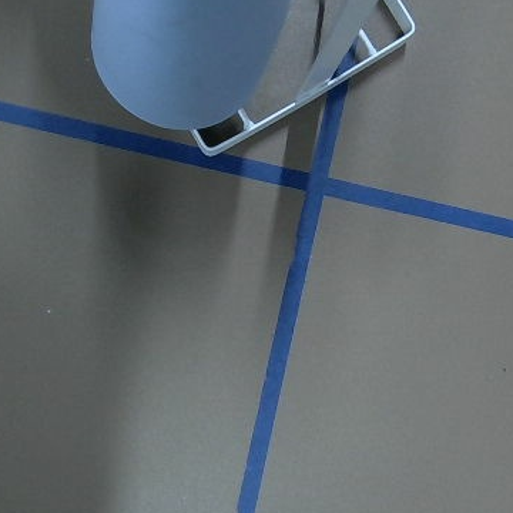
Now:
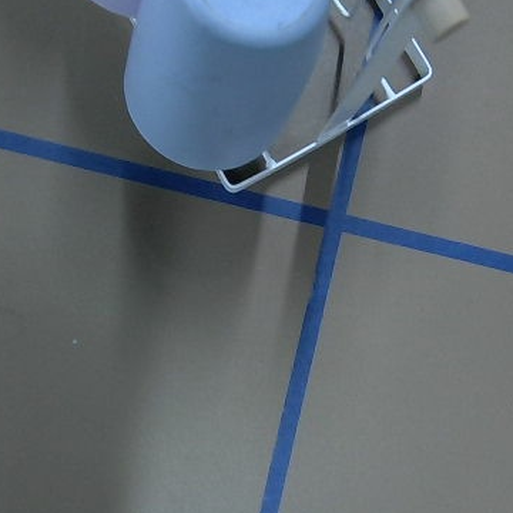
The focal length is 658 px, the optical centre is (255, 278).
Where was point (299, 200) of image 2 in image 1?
[279, 163]
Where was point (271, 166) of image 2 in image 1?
[249, 127]
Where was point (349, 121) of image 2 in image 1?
[330, 80]
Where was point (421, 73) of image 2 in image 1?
[403, 29]
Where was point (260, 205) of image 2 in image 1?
[238, 169]
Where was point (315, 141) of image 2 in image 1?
[294, 101]
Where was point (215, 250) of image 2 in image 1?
[193, 215]
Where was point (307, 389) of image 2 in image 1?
[289, 357]
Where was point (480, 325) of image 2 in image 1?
[467, 289]
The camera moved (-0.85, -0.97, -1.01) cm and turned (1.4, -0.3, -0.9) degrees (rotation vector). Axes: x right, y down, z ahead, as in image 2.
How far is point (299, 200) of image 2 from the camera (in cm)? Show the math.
Same point in image 1: (279, 163)
Lens distortion: small
With the camera's turn undone = (279, 163) rotated by (-1.4, 0.3, 0.9) degrees = (284, 180)
Disparity in y = 180 - 200 = -20 px
Pixels from centre = 180 - 278 = -98 px
Depth = (focal length * move down - pixels from centre * move ahead) / disparity = (658 * (-0.97) - (-98) * (-1.01)) / (-20) = (-638.26 - 98.98) / (-20) = -737.24 / (-20) = 36.9 cm
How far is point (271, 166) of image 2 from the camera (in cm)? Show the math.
Same point in image 1: (249, 127)
Lens distortion: small
With the camera's turn undone = (249, 127) rotated by (-1.4, 0.3, 0.9) degrees = (255, 144)
Disparity in y = 144 - 166 = -22 px
Pixels from centre = 144 - 278 = -134 px
Depth = (focal length * move down - pixels from centre * move ahead) / disparity = (658 * (-0.97) - (-134) * (-1.01)) / (-22) = (-638.26 - 135.34) / (-22) = -773.6 / (-22) = 35.2 cm
